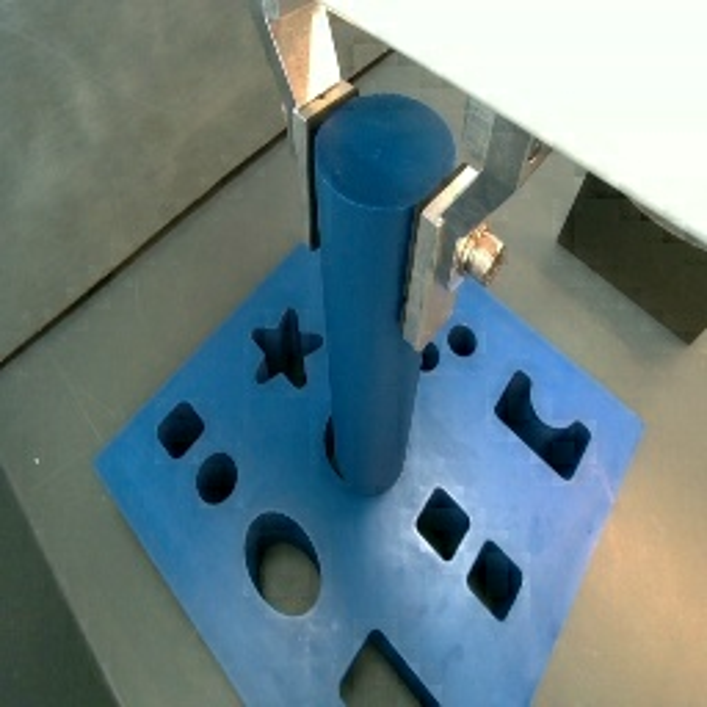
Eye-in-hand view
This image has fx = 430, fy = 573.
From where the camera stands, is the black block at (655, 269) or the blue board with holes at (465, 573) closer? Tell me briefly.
the blue board with holes
